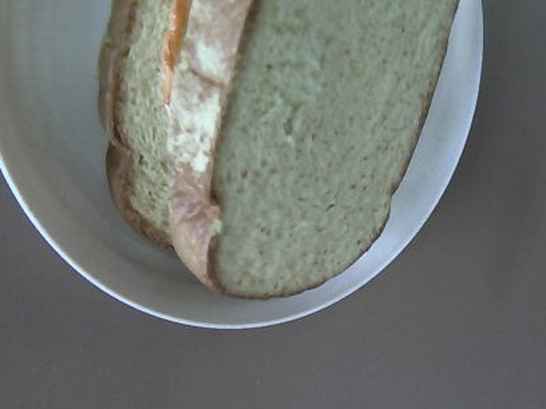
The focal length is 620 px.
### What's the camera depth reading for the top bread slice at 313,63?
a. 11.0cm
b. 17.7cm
b. 17.7cm

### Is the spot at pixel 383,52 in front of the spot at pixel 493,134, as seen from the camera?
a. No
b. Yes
b. Yes

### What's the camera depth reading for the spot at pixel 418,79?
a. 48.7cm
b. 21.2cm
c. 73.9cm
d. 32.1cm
b. 21.2cm

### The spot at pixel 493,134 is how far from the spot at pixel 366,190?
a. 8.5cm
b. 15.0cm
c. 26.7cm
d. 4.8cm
b. 15.0cm

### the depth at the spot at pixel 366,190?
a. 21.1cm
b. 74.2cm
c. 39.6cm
a. 21.1cm

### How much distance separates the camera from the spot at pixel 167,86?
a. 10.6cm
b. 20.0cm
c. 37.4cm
b. 20.0cm

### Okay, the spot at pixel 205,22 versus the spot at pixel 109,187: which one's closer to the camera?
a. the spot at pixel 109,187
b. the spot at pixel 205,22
b. the spot at pixel 205,22

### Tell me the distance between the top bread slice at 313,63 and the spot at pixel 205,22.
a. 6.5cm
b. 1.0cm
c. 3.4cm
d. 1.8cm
c. 3.4cm

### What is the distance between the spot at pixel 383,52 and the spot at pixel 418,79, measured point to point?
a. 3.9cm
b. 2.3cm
b. 2.3cm

